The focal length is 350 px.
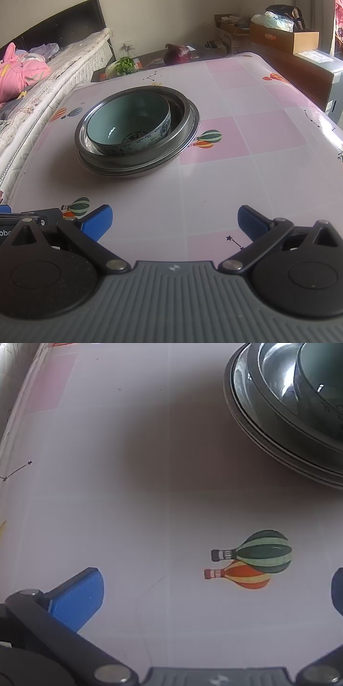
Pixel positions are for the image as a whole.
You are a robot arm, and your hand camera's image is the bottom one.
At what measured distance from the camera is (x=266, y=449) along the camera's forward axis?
0.221m

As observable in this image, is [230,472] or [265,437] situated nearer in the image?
[265,437]

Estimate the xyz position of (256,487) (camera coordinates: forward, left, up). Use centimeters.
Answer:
(24.6, -6.0, 1.9)

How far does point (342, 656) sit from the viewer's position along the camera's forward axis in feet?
0.205

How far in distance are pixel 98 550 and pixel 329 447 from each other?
6.26 inches

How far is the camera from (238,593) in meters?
0.206

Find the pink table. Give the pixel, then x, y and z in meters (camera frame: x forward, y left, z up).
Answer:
(144, 431), at (0.283, 0.023, 0.067)

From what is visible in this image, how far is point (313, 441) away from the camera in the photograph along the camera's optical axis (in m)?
0.196

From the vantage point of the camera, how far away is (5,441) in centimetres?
31.0

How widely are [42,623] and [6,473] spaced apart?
0.232 metres

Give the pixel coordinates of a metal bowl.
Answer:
[274, 360]

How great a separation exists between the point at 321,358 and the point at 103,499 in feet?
0.644

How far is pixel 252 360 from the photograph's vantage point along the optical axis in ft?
0.747

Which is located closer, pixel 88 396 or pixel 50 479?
pixel 50 479

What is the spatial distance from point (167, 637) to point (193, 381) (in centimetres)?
23.1

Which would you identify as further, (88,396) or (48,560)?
(88,396)

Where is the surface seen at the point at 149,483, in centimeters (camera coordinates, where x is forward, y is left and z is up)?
(25.4, 1.6, 2.2)

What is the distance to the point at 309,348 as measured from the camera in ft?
0.733

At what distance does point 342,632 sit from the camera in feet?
0.607
